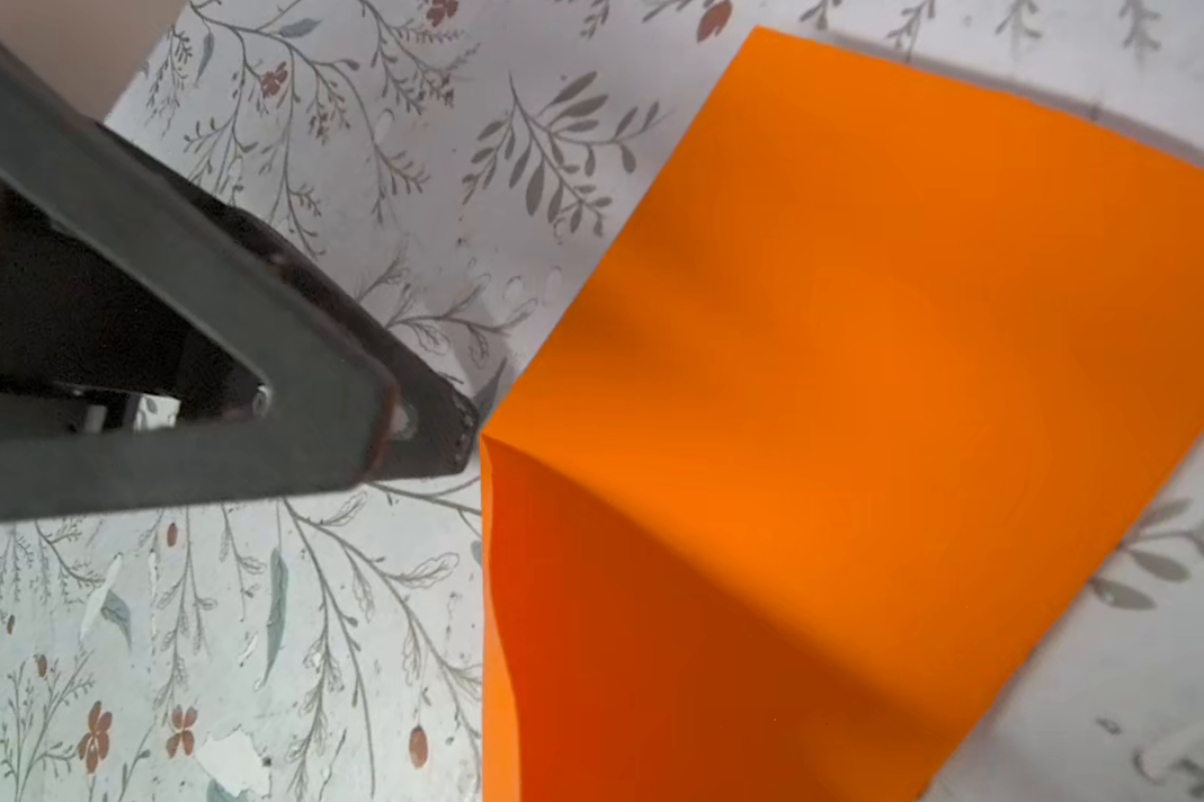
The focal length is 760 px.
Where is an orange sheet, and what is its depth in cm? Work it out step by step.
Position in the image: (921, 317)
Opposite edges: (549, 340), (1006, 680)
Apparent size = √((1006 − 549)² + (680 − 340)²) = 570 px
True size ≈ 10.5 cm
Depth = focal length × true size ÷ apparent size = 760 × 10.5 ÷ 570 = 14.0 cm
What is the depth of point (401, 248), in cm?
22.6
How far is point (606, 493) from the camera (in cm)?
15.4
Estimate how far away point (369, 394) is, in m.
0.097
